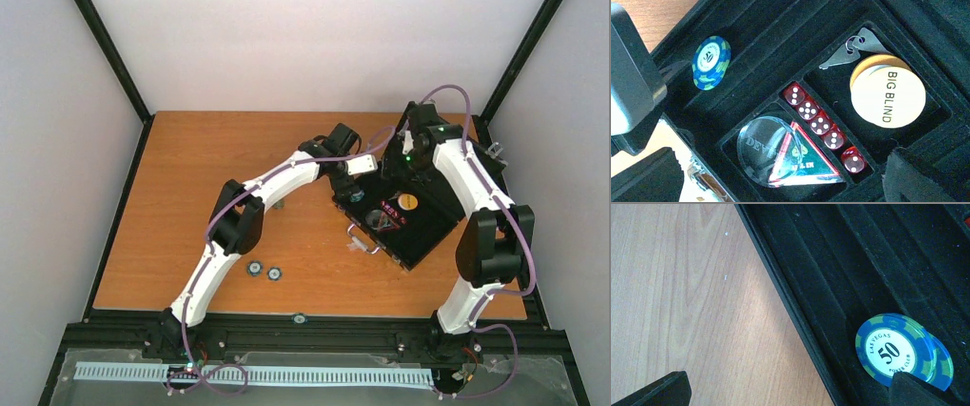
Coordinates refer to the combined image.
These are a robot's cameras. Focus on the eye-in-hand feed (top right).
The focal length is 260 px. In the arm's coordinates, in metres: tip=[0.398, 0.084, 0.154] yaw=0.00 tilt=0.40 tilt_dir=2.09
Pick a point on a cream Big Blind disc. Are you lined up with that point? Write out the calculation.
Cream Big Blind disc: at (889, 91)
Spot straight below the gripper: (812, 95)
Gap right in the picture ≈ 0.058 m
Gap up in the picture ≈ 0.007 m
Picture right, in the arm's axes = (cos(yaw), sin(yaw)) = (cos(0.00), sin(0.00)) = (1.000, 0.000)
Picture up, in the arm's axes = (-sin(yaw), cos(yaw)) = (0.000, 1.000)
Move = gap right × picture right + gap up × picture up = 0.058 × (1.000, 0.000) + 0.007 × (0.000, 1.000) = (0.058, 0.007) m
Goal = tip + move = (0.398, 0.084) + (0.058, 0.007) = (0.456, 0.091) m
Length of the move = √(0.058² + 0.007²) = 0.058 m
Lined up (within 0.02 m)? 0.058 ≥ 0.02, so no
